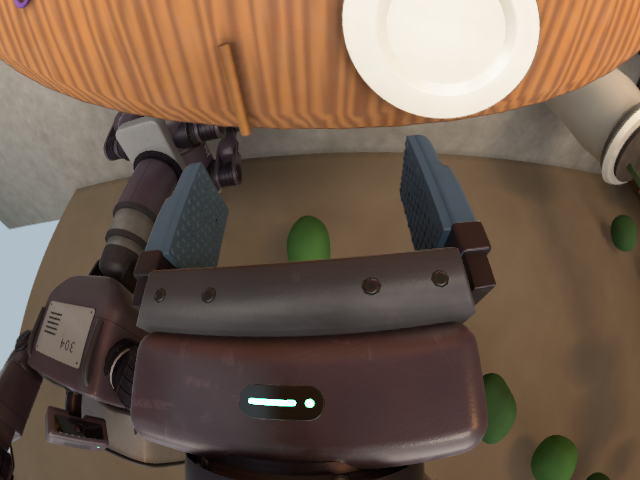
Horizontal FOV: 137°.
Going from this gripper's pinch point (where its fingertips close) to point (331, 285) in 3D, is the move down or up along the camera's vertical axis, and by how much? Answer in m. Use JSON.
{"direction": "down", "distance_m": 0.043}

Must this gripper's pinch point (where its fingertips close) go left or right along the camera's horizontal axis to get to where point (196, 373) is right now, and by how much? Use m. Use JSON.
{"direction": "left", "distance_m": 0.023}

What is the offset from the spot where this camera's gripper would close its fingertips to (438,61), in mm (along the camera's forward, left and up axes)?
(131, -154, 190)

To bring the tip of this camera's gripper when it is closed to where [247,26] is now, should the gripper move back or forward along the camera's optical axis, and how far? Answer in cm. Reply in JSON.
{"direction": "forward", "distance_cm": 10.1}

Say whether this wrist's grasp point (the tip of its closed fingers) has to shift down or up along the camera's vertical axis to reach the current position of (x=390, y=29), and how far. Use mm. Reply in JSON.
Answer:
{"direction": "up", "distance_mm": 206}

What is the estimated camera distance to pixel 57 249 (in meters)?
1.235

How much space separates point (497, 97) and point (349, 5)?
0.235 meters

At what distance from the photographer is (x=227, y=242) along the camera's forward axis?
1194mm

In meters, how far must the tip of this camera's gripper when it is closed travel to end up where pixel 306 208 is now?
1.158

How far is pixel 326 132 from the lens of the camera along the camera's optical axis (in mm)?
1373

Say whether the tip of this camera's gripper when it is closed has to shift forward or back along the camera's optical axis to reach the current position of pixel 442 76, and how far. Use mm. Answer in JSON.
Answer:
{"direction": "forward", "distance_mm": 148}

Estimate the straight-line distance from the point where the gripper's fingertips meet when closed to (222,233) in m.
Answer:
0.054

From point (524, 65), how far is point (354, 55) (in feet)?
0.771

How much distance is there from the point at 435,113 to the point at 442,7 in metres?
0.149

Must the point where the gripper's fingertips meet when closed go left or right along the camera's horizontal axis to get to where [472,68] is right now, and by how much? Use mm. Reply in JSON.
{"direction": "right", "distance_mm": 205}

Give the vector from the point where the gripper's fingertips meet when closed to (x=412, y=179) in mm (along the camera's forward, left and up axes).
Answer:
(-19, -47, -6)

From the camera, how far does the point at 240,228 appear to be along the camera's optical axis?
123.3 cm

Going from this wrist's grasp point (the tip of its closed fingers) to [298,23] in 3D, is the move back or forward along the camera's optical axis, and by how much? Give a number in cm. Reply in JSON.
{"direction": "forward", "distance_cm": 10.3}

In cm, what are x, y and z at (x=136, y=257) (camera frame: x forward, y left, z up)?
(60.2, 49.3, -4.7)

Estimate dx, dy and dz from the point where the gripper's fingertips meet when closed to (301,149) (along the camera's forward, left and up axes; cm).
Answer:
(134.4, 9.9, 48.6)
